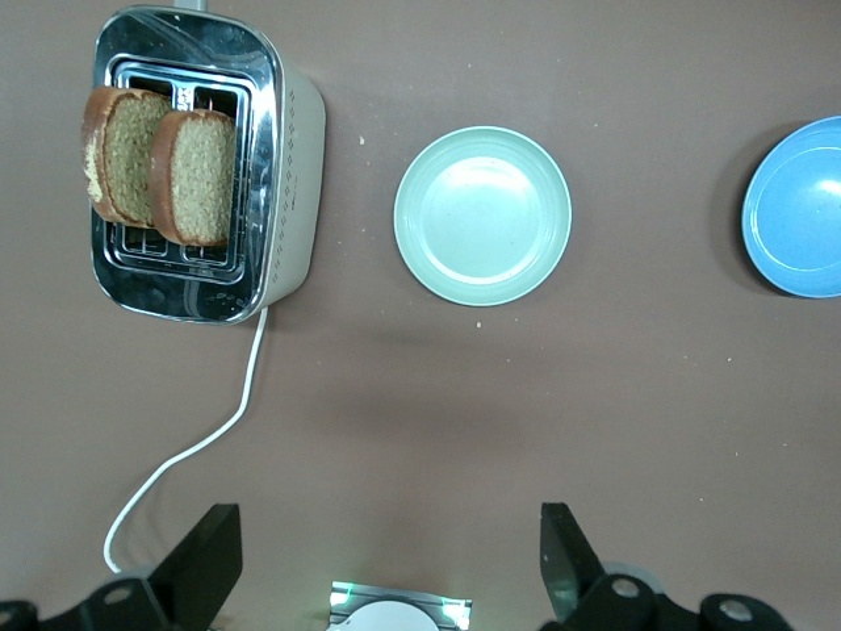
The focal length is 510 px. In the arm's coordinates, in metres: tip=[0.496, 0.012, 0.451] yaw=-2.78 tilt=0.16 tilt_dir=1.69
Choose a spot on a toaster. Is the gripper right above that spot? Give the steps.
Toaster: pixel (200, 58)
Going straight down, the gripper lands at: (429, 284)
Error right in the image: about -0.171 m
Error up in the image: about 0.207 m
Image right, in the arm's axes = (cos(yaw), sin(yaw)) = (cos(-2.78), sin(-2.78)) = (-0.935, -0.354)
Image up, in the arm's axes = (-sin(yaw), cos(yaw)) = (0.354, -0.935)
Move = error right * image right + error up * image up = -0.171 * (-0.935, -0.354) + 0.207 * (0.354, -0.935) = (0.233, -0.133) m
Goal = tip + move = (0.496, 0.012) + (0.233, -0.133) = (0.729, -0.121) m
Distance to move = sqrt(0.233^2 + (-0.133)^2) = 0.268 m
Lined up (within 0.02 m)? 0.268 >= 0.02, so no
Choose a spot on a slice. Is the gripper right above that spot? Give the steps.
Slice: pixel (191, 171)
Going straight down, the gripper lands at: (429, 284)
Error right in the image: about -0.177 m
Error up in the image: about 0.121 m
Image right, in the arm's axes = (cos(yaw), sin(yaw)) = (cos(-2.78), sin(-2.78)) = (-0.935, -0.354)
Image up, in the arm's axes = (-sin(yaw), cos(yaw)) = (0.354, -0.935)
Move = error right * image right + error up * image up = -0.177 * (-0.935, -0.354) + 0.121 * (0.354, -0.935) = (0.208, -0.050) m
Goal = tip + move = (0.496, 0.012) + (0.208, -0.050) = (0.704, -0.038) m
Distance to move = sqrt(0.208^2 + (-0.050)^2) = 0.214 m
Lined up (within 0.02 m)? 0.214 >= 0.02, so no
